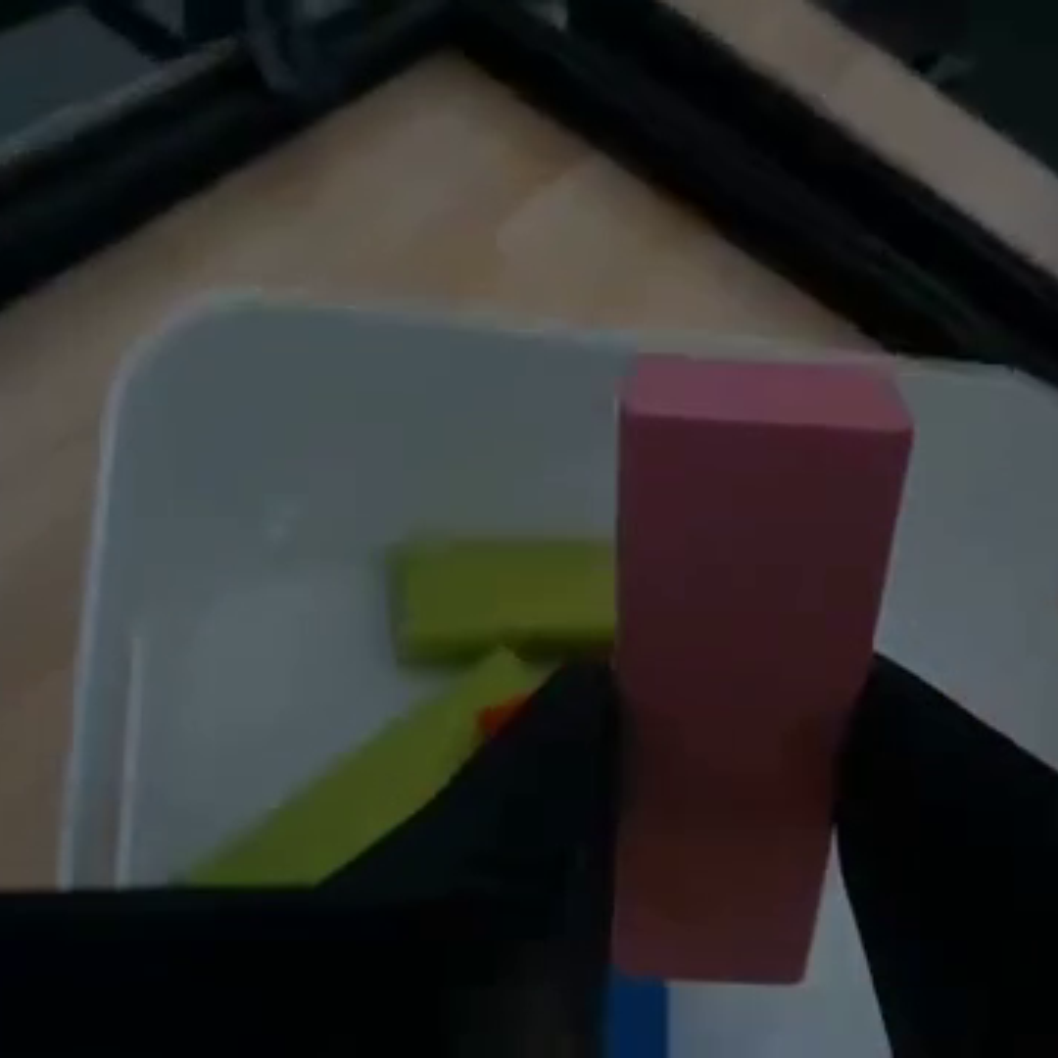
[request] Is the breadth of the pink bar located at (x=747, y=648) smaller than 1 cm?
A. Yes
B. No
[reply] B. No
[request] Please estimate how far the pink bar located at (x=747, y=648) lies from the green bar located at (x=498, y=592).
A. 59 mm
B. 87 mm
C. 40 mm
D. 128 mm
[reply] D. 128 mm
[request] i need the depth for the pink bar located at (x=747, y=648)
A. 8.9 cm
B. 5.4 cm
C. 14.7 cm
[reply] A. 8.9 cm
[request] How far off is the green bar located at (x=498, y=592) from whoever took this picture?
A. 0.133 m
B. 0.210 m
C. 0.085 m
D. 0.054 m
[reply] B. 0.210 m
